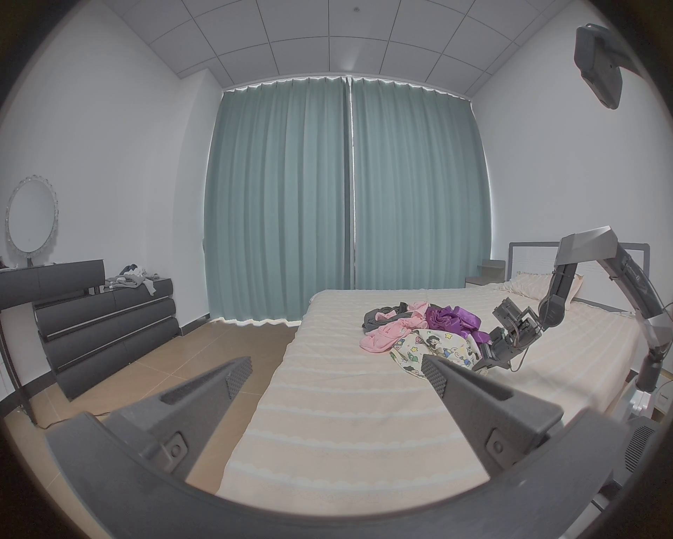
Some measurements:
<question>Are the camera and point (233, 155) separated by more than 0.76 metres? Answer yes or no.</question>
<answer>Yes.</answer>
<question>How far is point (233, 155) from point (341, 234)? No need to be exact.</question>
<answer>~1.5 metres.</answer>
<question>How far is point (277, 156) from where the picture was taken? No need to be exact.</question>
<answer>~1.6 metres.</answer>
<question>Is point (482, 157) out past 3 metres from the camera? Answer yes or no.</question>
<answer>No.</answer>
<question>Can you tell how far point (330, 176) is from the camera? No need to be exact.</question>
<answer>~1.6 metres.</answer>
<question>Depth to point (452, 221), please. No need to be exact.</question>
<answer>~1.7 metres.</answer>
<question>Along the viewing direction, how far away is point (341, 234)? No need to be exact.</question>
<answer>~1.7 metres.</answer>
